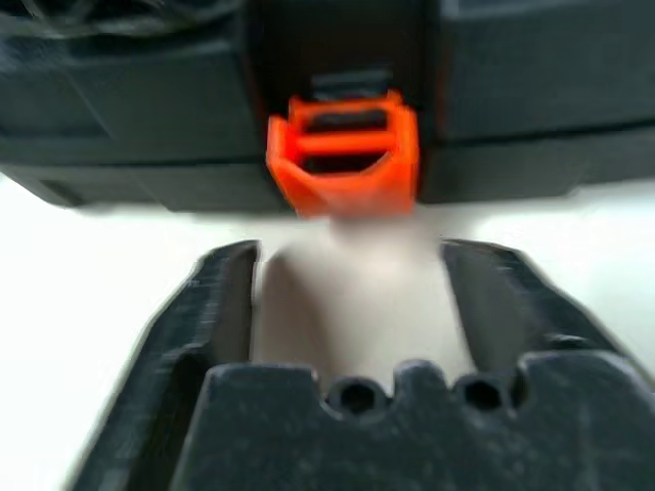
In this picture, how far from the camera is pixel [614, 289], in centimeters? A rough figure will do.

10 cm

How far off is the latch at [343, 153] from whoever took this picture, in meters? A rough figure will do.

0.08 m

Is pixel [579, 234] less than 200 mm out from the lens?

yes

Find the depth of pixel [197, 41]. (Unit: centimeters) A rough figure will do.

7 cm

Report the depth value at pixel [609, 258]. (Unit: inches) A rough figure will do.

4 in

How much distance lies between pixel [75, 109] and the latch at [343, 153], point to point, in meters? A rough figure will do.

0.06 m

